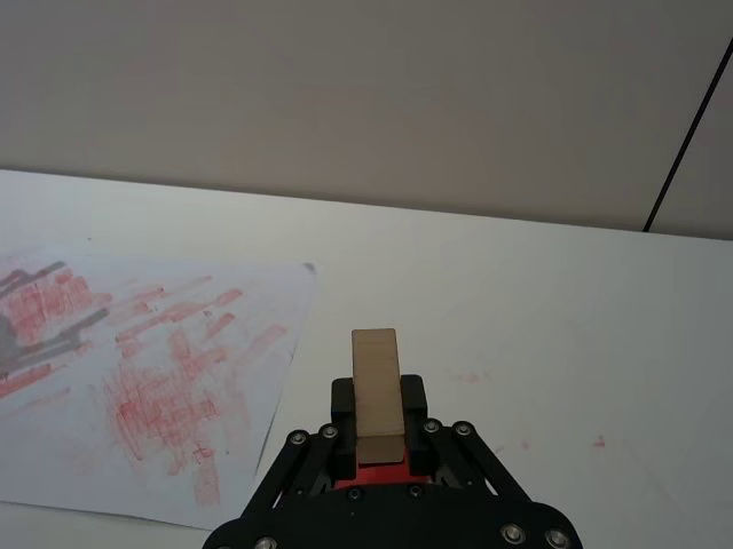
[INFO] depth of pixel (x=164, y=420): 27.9 cm.
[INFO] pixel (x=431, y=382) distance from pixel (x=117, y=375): 21.2 cm.
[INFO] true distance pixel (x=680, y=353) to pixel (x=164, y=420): 35.1 cm.
